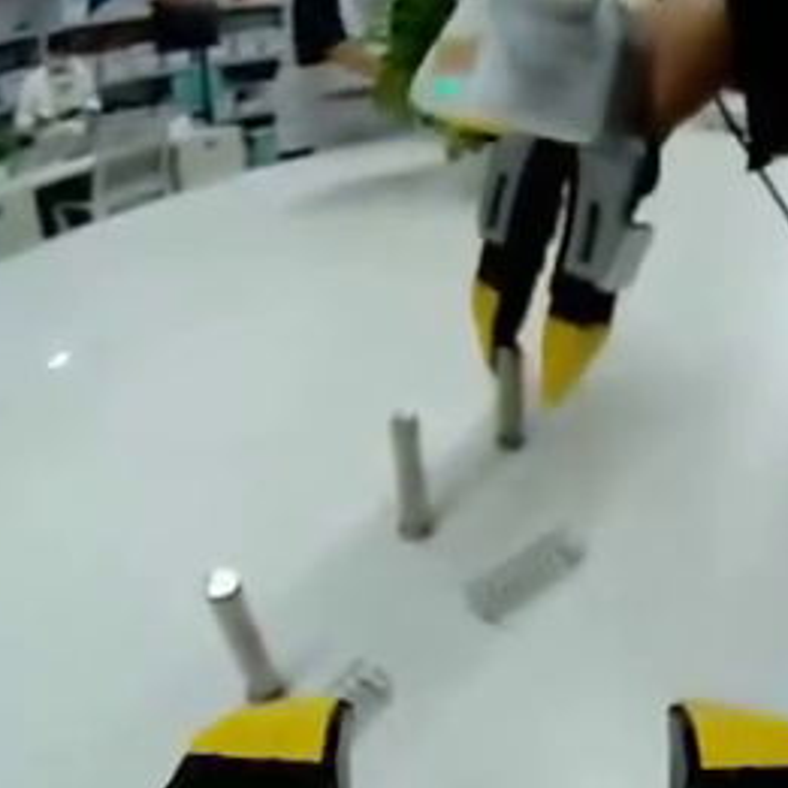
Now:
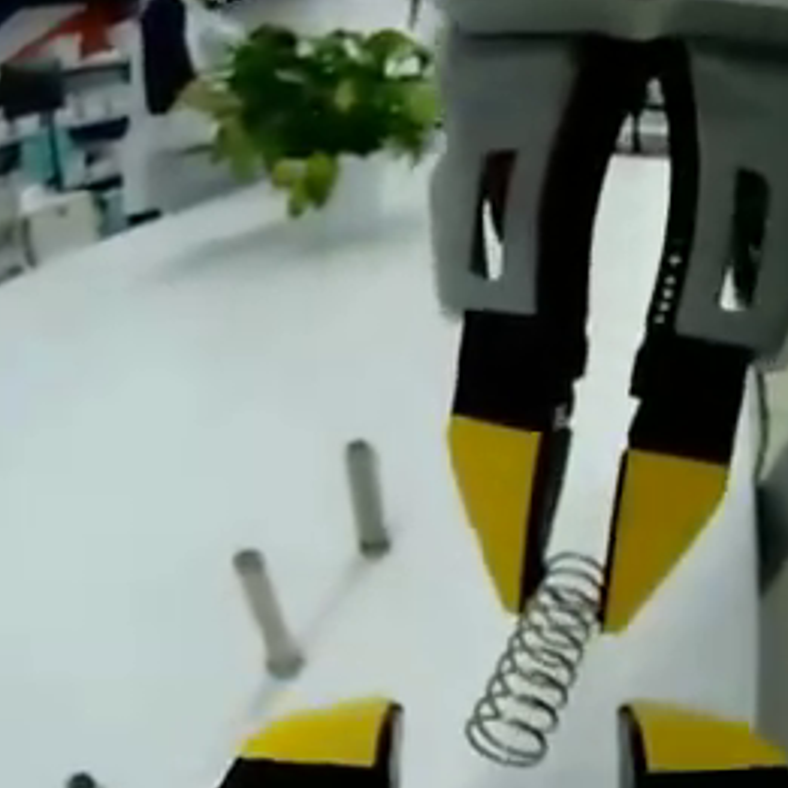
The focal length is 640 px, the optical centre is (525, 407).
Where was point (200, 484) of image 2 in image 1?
[347, 383]
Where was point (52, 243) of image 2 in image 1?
[200, 171]
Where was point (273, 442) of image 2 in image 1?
[419, 354]
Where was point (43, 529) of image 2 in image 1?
[190, 408]
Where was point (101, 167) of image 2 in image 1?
[252, 105]
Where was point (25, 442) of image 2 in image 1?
[176, 335]
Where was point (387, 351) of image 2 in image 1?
hidden
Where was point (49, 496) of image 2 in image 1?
[198, 381]
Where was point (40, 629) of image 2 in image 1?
[178, 489]
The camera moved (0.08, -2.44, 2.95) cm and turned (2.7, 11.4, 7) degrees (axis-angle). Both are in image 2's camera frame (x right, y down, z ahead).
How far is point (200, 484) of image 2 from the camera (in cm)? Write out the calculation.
Match in image 1: (347, 383)
Lens distortion: too large to triangulate
Depth by eye ≈ 34.7 cm
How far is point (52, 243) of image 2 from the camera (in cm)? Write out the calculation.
Match in image 1: (200, 171)
Lens distortion: too large to triangulate
Depth by eye ≈ 239.1 cm
